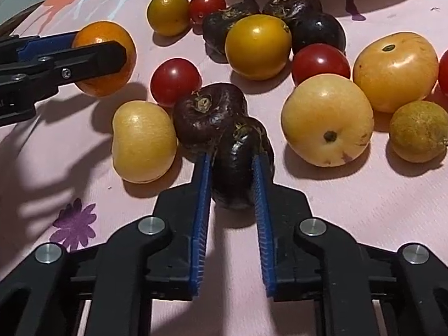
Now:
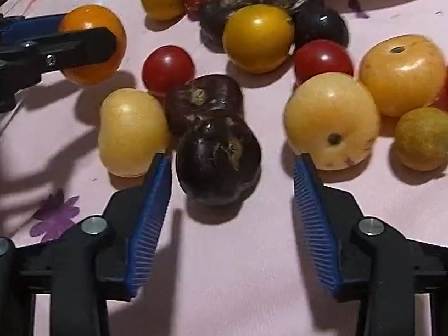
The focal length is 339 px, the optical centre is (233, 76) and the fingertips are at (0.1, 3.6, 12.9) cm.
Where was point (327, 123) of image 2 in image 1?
[322, 122]
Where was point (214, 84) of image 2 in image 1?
[219, 92]
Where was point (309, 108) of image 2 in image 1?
[304, 109]
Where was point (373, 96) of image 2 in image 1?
[365, 94]
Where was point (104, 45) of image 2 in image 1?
[115, 57]
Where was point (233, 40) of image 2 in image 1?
[233, 50]
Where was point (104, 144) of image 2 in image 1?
[117, 154]
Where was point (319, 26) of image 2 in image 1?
[316, 30]
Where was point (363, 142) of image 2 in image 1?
[358, 138]
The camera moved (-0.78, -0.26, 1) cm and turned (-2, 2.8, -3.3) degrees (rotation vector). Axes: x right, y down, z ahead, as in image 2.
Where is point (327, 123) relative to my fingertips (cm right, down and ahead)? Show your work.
Same point in image 1: (322, 122)
Lens distortion: small
Corrected for the turn = (322, 122) rotated by (2, -2.8, 3.3) degrees = (302, 114)
Parallax in x = 302 - 327 = -25 px
Pixels from centre = 302 - 233 = 69 px
Depth = (focal length · move right - pixels from centre · move ahead) / parallax = (339 · (-0.78) - 69 · 1) / (-25) = (-264.42 - 69) / (-25) = -333.42 / (-25) = 13.3 cm
Right of the camera = (x - centre x) · depth / focal length = (327 - 233) · 13.3 / 339 = 3.7 cm
Down from the camera = (y - centre y) · depth / focal length = (123 - 76) · 13.3 / 339 = 1.8 cm
From the fingertips = (right, down, depth) - fingertips = (3.7, 1.8, 13.3) - (0.1, 3.6, 12.9) = (3.6, -1.8, 0.4) cm
If I closed now, would that point be between the fingertips? maybe
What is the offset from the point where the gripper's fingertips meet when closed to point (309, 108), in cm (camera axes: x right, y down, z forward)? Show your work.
Same point in image 1: (304, 109)
Lens distortion: small
Corrected for the turn = (304, 109) rotated by (2, -2.8, 3.3) degrees = (285, 100)
Parallax in x = 285 - 309 = -24 px
Pixels from centre = 285 - 233 = 52 px
Depth = (focal length · move right - pixels from centre · move ahead) / parallax = (339 · (-0.78) - 52 · 1) / (-24) = (-264.42 - 52) / (-24) = -316.42 / (-24) = 13.2 cm
Right of the camera = (x - centre x) · depth / focal length = (309 - 233) · 13.2 / 339 = 3.0 cm
Down from the camera = (y - centre y) · depth / focal length = (108 - 76) · 13.2 / 339 = 1.2 cm
From the fingertips = (right, down, depth) - fingertips = (3.0, 1.2, 13.2) - (0.1, 3.6, 12.9) = (2.9, -2.4, 0.3) cm
If I closed now, would that point be between the fingertips? no
